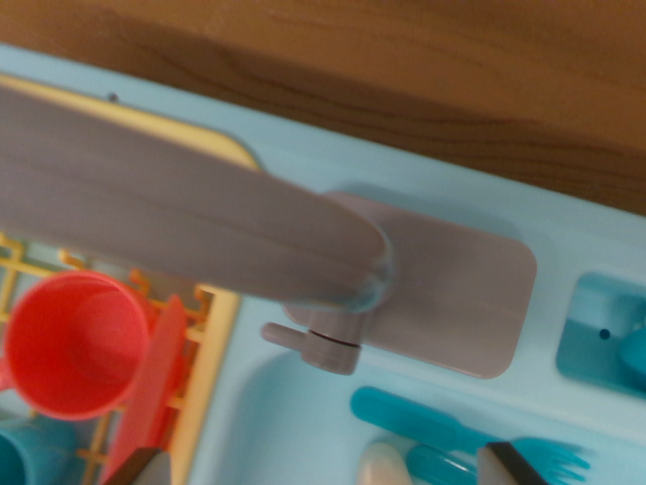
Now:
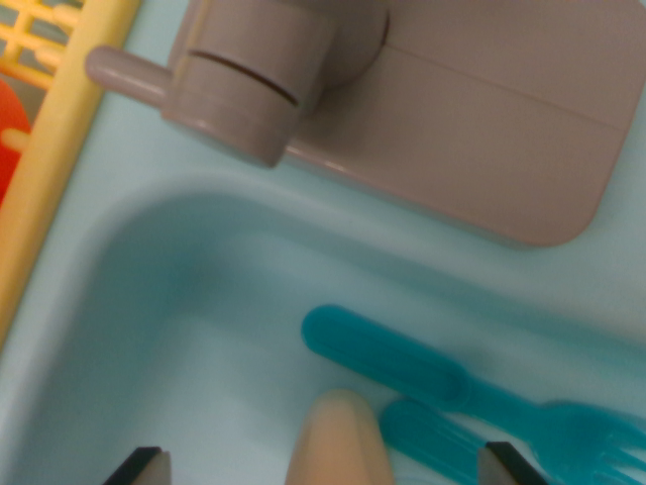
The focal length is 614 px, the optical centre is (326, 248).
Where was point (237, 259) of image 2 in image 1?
[304, 363]
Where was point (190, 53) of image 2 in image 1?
[311, 331]
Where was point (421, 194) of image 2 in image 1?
[419, 357]
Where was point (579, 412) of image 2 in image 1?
[532, 445]
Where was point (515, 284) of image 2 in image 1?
[475, 392]
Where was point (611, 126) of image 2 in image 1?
[514, 316]
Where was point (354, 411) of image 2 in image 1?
[390, 458]
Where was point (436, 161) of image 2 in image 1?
[426, 339]
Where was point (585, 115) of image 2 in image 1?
[500, 311]
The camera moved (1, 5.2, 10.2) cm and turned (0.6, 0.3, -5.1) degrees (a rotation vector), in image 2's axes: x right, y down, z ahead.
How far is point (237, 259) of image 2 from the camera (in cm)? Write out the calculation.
Same point in image 1: (304, 363)
Lens distortion: small
Without the rotation = (304, 363) rotated by (-0.6, -0.3, 5.1) degrees = (290, 367)
Parallax in y = 367 - 259 = 108 px
Pixels from centre = 367 - 248 = 119 px
Depth = (focal length · move down - pixels from centre · move ahead) / parallax = (614 · 5.2 - 119 · 10.2) / 108 = (3192.8 - 1213.8) / 108 = 1979 / 108 = 18.3 cm
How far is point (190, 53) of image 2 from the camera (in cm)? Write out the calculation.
Same point in image 1: (311, 331)
Lens distortion: small
Without the rotation = (311, 331) rotated by (-0.6, -0.3, 5.1) degrees = (300, 336)
Parallax in y = 336 - 53 = 283 px
Pixels from centre = 336 - 248 = 88 px
Depth = (focal length · move down - pixels from centre · move ahead) / parallax = (614 · 5.2 - 88 · 10.2) / 283 = (3192.8 - 897.6) / 283 = 2295.2 / 283 = 8.1 cm
